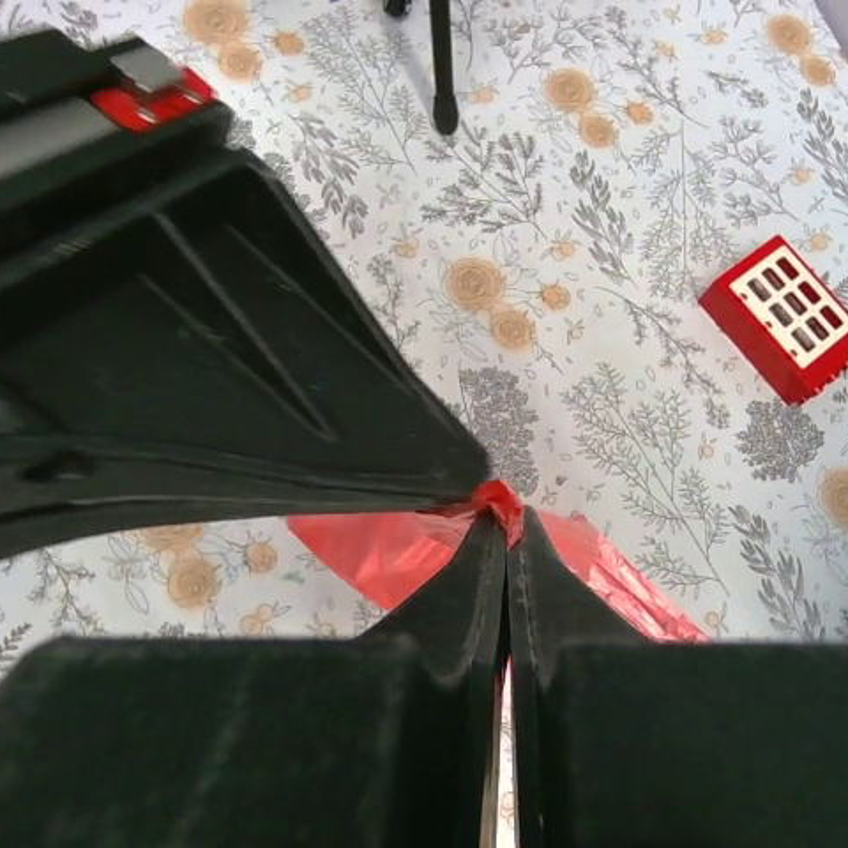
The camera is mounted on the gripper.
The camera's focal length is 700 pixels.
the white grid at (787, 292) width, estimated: 3 inches.
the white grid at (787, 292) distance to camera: 18 inches.
